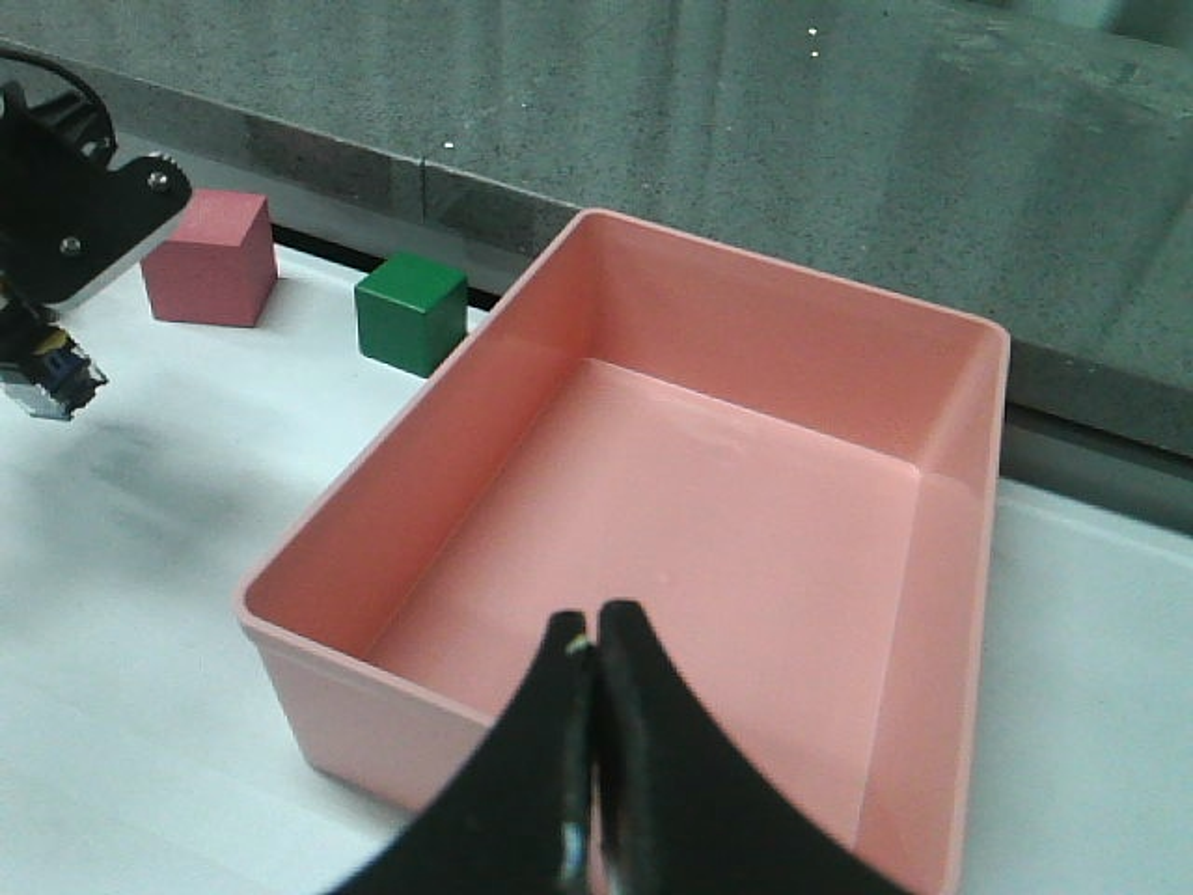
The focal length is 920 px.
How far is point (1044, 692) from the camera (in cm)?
43.4
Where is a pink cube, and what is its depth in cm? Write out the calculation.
Location: (213, 275)
Opposite edges: (209, 191), (209, 323)
Apparent size = 323 - 191 = 132 px
True size ≈ 8.1 cm
Depth = focal length · true size / apparent size = 920 · 8.1 / 132 = 56.5 cm
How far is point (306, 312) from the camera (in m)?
0.591
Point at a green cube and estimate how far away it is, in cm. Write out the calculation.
Location: (412, 302)
Opposite edges: (391, 365), (428, 259)
Apparent size = √((428 - 391)² + (365 - 259)²) = 112 px
True size ≈ 6.8 cm
Depth = focal length · true size / apparent size = 920 · 6.8 / 112 = 55.9 cm
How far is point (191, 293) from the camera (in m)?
0.556
